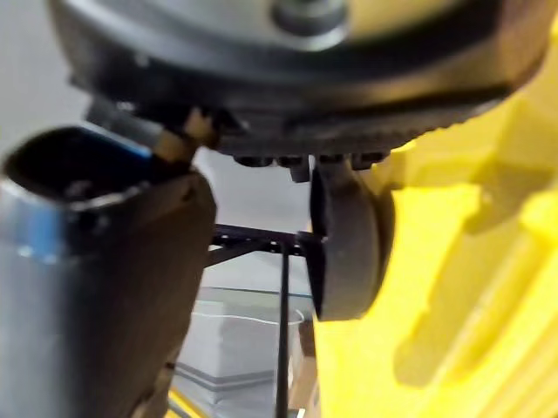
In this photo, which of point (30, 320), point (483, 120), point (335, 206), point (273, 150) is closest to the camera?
point (30, 320)

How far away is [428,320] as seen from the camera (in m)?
0.131

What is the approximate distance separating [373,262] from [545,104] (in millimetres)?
105

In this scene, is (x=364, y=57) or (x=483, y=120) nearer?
(x=364, y=57)

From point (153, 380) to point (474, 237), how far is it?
124 mm

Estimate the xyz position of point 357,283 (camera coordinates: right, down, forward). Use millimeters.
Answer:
(45, 43, 164)

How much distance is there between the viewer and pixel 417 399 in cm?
13.3

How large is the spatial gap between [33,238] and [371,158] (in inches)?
3.51

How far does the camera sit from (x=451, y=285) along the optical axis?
0.119 m

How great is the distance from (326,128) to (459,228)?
3.63 inches

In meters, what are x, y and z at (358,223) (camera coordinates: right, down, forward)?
(0.044, 0.006, 0.155)

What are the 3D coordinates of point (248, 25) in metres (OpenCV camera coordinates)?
(-0.006, -0.031, 0.043)

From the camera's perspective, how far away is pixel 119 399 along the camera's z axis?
5.7 cm

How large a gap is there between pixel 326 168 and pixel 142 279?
0.120 metres

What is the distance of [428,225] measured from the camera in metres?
0.136

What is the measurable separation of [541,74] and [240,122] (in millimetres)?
104

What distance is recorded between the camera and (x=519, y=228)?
9.2cm

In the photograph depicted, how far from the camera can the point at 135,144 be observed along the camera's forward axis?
0.049 metres

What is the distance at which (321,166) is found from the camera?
0.502 feet

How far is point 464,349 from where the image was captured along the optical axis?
0.359ft

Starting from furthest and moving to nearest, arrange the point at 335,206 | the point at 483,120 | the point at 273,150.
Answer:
the point at 335,206, the point at 483,120, the point at 273,150

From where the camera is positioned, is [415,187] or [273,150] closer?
[273,150]

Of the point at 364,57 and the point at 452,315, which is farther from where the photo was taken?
the point at 452,315
